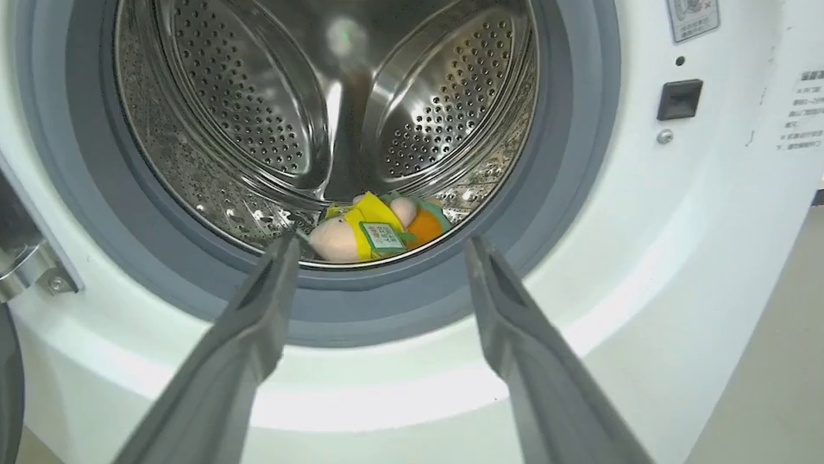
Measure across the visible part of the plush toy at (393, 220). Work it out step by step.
True span ≈ 15.8 cm
Edge pixels: (309, 240), (440, 209)
Span in the image = √((440 − 309)² + (240 − 209)²) = 135 px
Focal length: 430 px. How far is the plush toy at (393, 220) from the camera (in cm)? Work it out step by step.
Distance = focal length × true span ÷ span in the image = 430 × 15.8 ÷ 135 = 50.3 cm
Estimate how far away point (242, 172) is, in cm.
62.9
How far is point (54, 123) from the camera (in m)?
0.235
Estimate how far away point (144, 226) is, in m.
0.300
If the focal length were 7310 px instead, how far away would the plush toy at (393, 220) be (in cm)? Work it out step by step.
Distance = focal length × true span ÷ span in the image = 7310 × 15.8 ÷ 135 = 855.5 cm
